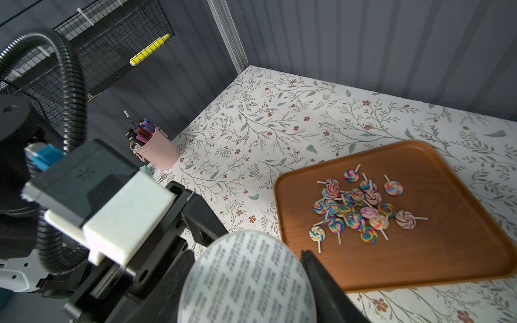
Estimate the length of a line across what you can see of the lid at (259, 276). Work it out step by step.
True size: about 4.6 cm
Opposite edges: (187, 276), (307, 276)
Size in pixels = 307 - 187 = 120 px
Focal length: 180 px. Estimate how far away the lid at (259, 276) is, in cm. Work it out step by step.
Distance = focal length * true size / size in pixels = 180 * 4.6 / 120 = 6.9 cm
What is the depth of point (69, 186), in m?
0.070
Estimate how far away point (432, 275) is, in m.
0.254
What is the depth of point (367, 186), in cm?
34.3
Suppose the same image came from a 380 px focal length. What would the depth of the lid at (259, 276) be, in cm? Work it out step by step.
Distance = focal length * true size / size in pixels = 380 * 4.6 / 120 = 14.6 cm
